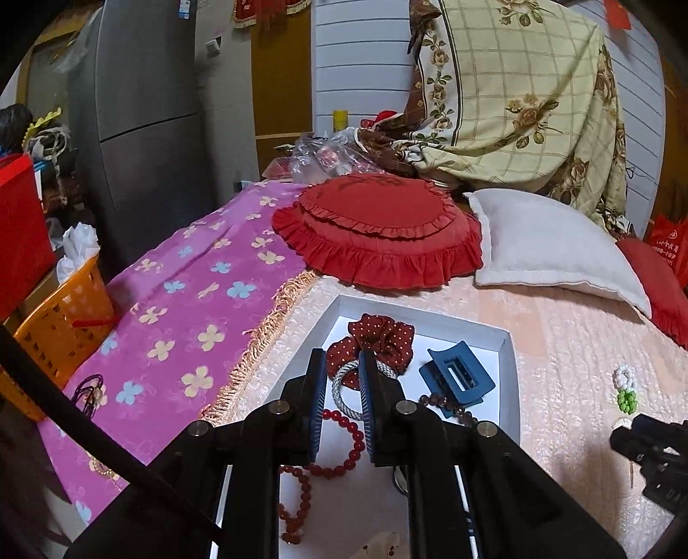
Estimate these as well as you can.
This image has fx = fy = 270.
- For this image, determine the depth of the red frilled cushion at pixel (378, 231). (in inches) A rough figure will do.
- 14 inches
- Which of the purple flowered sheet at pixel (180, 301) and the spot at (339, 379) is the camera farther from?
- the purple flowered sheet at pixel (180, 301)
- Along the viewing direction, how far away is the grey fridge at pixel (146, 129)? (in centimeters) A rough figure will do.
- 71 centimeters
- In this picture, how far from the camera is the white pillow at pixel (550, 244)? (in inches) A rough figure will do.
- 13 inches
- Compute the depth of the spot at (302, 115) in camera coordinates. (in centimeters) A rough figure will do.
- 102 centimeters
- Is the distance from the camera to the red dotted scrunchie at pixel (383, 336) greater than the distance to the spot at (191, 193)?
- no
